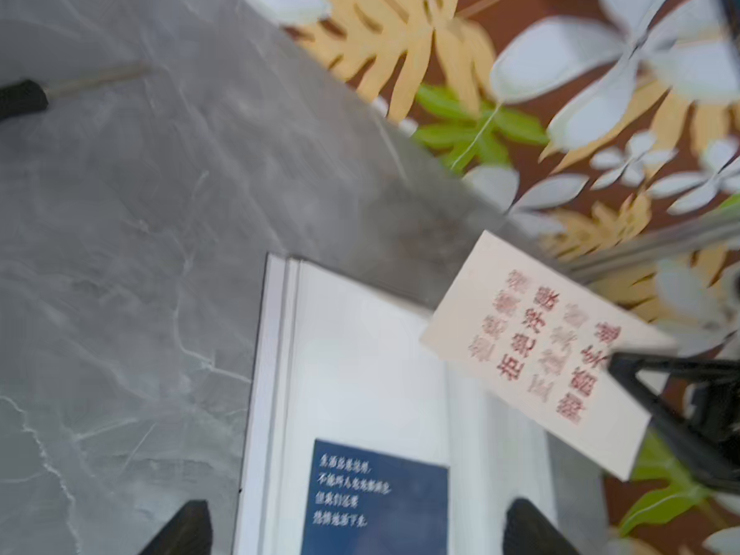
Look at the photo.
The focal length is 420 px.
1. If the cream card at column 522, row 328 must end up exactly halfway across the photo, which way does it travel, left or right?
Left
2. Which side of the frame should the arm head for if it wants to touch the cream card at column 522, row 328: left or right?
Right
